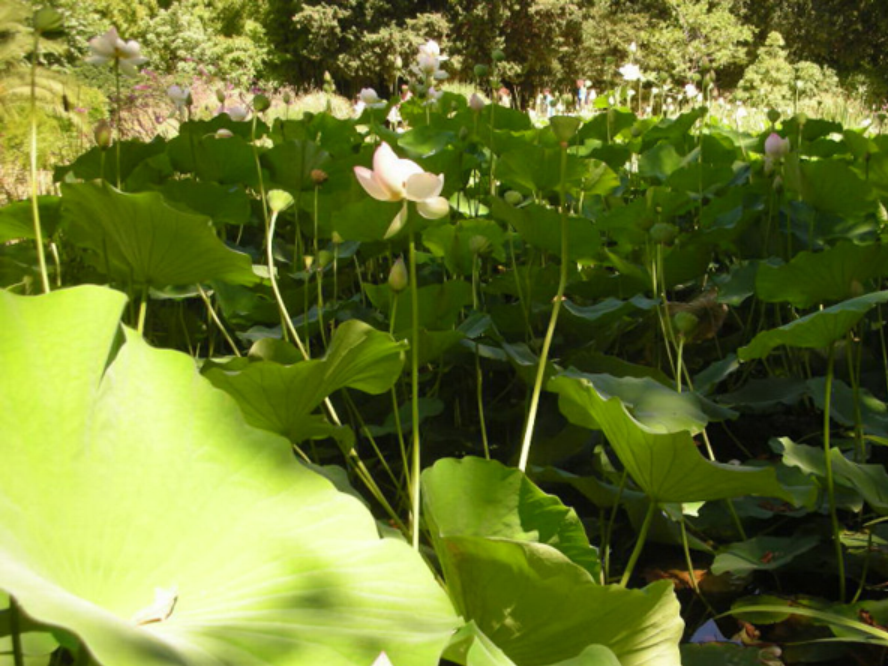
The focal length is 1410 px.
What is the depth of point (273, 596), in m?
1.937
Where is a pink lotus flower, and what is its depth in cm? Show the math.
Position in the image: (402, 186)
Edge pixels: (354, 167), (446, 213)
Size in pixels = sqrt((446 - 354)^2 + (213 - 167)^2) = 103 px
Physical size: about 17.8 cm
Distance = focal length * physical size / size in pixels = 1410 * 17.8 / 103 = 243.7 cm
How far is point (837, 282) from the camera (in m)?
3.150
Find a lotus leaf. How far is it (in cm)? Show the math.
Position in the image: (149, 239)
Edge pixels: (62, 206), (258, 279)
Size in pixels = sqrt((258 - 62)^2 + (279 - 206)^2) = 209 px
Physical size: about 42.8 cm
Distance = focal length * physical size / size in pixels = 1410 * 42.8 / 209 = 288.7 cm
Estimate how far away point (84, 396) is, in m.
1.988
